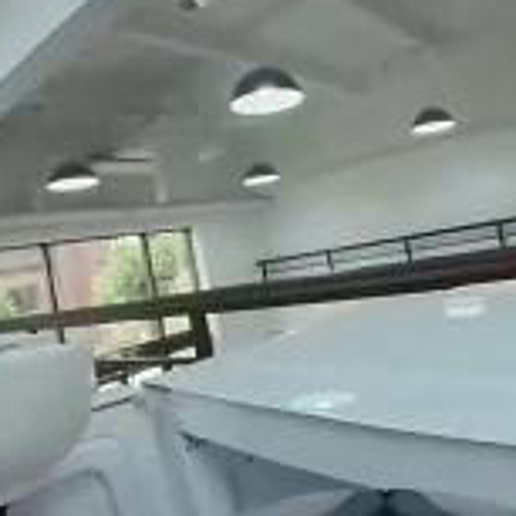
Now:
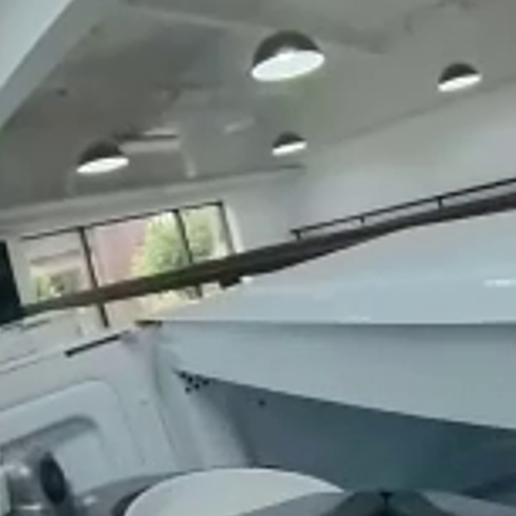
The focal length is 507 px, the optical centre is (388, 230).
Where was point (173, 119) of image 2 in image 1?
[147, 143]
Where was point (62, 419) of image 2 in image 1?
[74, 472]
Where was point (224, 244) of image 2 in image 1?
[188, 272]
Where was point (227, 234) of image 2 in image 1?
[192, 262]
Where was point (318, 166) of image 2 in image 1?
[289, 200]
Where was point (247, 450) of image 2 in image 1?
[239, 504]
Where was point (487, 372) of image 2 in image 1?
[463, 471]
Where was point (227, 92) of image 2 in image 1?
[203, 121]
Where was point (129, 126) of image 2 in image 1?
[103, 147]
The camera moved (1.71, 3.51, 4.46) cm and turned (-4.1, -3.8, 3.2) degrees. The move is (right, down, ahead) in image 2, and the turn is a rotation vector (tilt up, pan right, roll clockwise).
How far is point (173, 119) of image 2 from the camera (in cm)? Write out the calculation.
In image 1: (147, 143)
Lens distortion: too large to triangulate
Estimated depth ≈ 571.9 cm
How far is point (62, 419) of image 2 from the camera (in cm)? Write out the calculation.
In image 1: (74, 472)
Lens distortion: too large to triangulate
Estimated depth ≈ 25.6 cm
